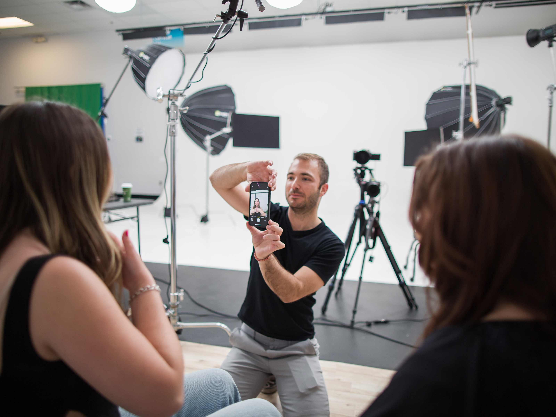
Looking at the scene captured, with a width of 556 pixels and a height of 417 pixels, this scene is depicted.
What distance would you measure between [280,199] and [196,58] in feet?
10.8

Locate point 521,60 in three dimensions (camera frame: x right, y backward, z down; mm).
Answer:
(3925, -5383, -2387)

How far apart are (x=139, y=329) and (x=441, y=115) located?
624 centimetres

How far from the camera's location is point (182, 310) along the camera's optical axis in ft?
7.74

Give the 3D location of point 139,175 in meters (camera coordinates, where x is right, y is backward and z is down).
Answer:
(-3.08, -7.41, -0.72)

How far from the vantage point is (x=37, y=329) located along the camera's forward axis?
1.53ft

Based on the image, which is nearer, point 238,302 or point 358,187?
point 238,302

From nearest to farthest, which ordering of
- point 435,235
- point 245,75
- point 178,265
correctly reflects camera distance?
point 435,235 < point 178,265 < point 245,75

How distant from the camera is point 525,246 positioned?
1.45ft

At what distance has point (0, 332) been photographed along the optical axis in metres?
0.47

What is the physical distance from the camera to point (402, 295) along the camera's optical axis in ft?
8.95

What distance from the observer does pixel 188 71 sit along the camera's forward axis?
6.64 m

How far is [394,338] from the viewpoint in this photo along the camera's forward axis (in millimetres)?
2010

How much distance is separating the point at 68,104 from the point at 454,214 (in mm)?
650

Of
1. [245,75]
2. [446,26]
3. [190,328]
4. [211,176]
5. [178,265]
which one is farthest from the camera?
[245,75]

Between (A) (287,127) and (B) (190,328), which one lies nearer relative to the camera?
(B) (190,328)

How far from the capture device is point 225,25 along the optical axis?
1.51 metres

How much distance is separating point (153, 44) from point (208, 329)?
2039mm

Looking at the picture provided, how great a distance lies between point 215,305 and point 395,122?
4832mm

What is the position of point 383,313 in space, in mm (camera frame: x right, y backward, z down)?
(749, -2381, 747)

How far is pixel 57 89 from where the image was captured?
741 centimetres

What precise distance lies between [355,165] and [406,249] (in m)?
2.40

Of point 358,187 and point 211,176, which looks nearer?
point 211,176
